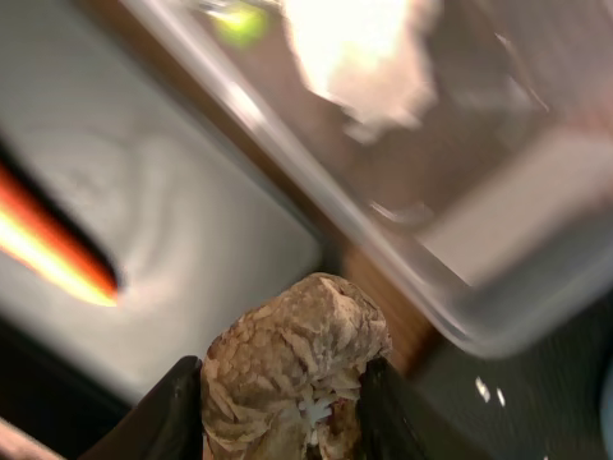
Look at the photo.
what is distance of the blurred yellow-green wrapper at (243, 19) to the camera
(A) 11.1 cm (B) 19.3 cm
(B)

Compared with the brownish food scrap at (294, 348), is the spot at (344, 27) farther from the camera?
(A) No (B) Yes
(B)

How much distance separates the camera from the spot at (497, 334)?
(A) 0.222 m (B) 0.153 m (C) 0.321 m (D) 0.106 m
(B)

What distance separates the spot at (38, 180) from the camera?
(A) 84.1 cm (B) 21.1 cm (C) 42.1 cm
(B)

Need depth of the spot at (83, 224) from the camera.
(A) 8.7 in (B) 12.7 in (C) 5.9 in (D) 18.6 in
(A)

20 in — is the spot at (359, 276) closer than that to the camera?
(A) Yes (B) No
(A)

